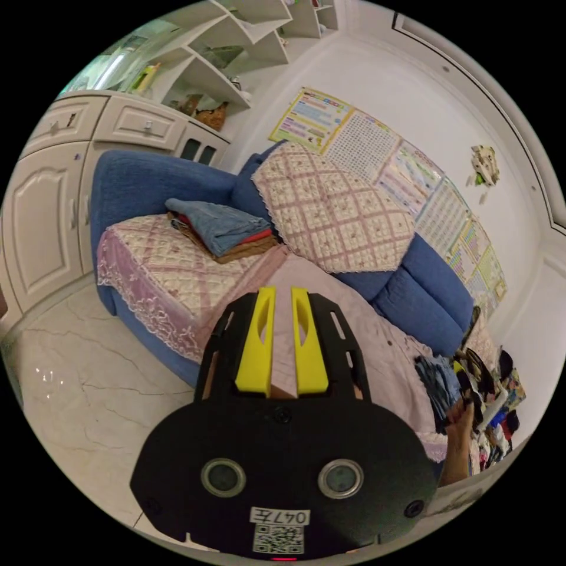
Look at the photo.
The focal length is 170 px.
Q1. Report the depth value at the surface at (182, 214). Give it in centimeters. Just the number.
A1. 53

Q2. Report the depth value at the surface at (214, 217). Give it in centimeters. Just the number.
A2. 57

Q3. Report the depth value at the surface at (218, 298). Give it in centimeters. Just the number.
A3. 43

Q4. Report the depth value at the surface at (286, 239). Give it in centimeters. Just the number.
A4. 95

